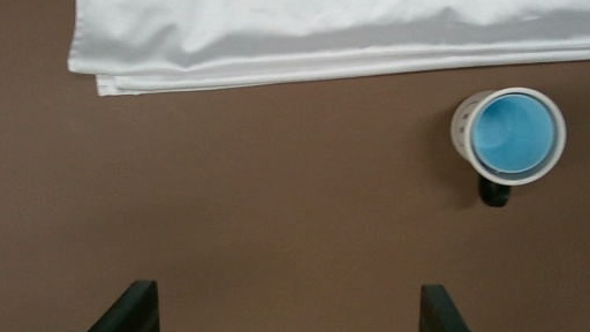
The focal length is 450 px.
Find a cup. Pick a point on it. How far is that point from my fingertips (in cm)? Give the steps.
Where the fingertips would meet: pixel (290, 305), depth ≈ 16.4 cm
Cup: pixel (507, 131), depth ≈ 49.7 cm
Ahead = object depth − fingertip depth = 49.7 − 16.4 = 33.3 cm
Right of the fingertips ≈ 22.2 cm
Down from the fingertips ≈ -6.7 cm
Distance = √(ahead² + right² + down²) = √(33.3² + 22.2² + (-6.7)²) = 40.6 cm
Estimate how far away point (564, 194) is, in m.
0.511
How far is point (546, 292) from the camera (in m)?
0.526
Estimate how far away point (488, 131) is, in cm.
50.4
